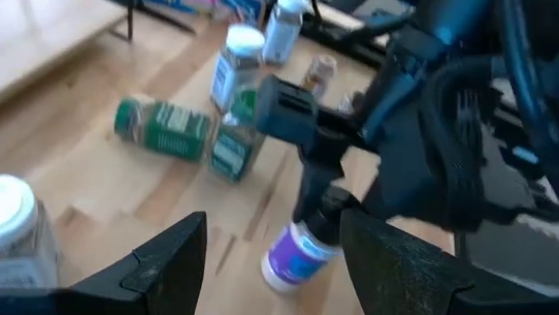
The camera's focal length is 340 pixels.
### Exercise: find the lateral displacement from the fingertips to the black lid at pixel (x=323, y=223). [cm]
right by 5.2

### What is the depth gap between the gripper fingertips and the black lid at pixel (x=323, y=223), along the approach direction only? [cm] Digits only.
12.4

